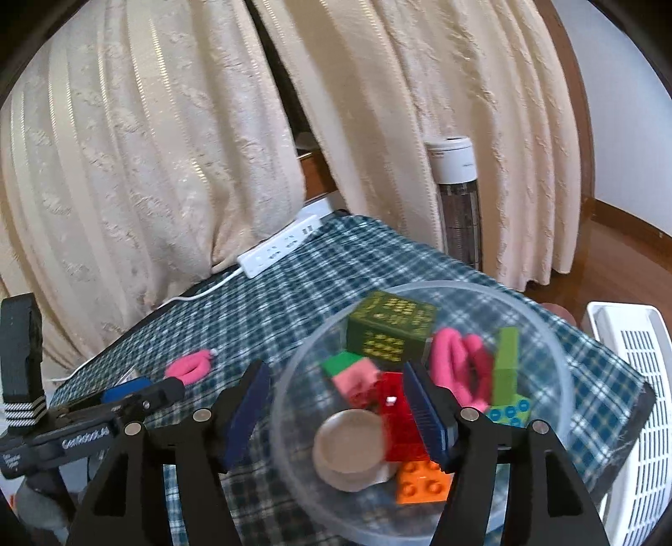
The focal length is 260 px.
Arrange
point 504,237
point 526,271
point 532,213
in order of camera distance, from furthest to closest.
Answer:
1. point 526,271
2. point 532,213
3. point 504,237

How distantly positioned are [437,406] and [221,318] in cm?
39.3

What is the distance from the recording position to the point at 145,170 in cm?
33.7

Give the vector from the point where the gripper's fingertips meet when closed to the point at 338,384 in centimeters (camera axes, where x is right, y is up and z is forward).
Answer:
(-0.1, -3.2, 6.1)

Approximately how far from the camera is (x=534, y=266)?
0.995 metres

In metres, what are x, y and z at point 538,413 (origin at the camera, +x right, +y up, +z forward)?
(0.147, -0.086, 0.132)

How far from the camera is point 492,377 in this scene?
6.28 inches

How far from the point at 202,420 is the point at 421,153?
534 mm

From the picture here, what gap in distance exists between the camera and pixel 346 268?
388mm

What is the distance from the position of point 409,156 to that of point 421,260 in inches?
10.26

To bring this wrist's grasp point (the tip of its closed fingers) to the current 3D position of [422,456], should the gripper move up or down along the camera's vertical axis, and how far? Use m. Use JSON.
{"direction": "down", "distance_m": 0.062}

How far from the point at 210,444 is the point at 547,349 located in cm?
21.1

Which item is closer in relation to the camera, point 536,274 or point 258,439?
point 258,439

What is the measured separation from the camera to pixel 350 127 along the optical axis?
1.595 feet

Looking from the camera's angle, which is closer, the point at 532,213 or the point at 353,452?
the point at 353,452

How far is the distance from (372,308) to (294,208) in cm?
34.4

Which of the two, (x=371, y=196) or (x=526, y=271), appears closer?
(x=371, y=196)

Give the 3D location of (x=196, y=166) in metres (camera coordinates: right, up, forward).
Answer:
(-0.287, 0.263, 0.424)

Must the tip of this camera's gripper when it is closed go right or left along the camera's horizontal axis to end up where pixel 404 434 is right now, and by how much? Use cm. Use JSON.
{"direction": "right", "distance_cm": 3.9}

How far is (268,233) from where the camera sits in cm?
47.3

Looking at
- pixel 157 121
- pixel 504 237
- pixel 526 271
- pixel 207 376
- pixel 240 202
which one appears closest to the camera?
pixel 207 376

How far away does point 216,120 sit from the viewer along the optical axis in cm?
40.2

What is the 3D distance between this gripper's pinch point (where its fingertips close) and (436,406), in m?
0.060

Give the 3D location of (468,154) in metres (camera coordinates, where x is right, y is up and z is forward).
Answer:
(0.291, 0.314, 0.460)

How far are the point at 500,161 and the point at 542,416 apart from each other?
2.387 ft

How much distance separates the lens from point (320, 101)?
1.465 ft

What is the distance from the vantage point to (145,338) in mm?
455
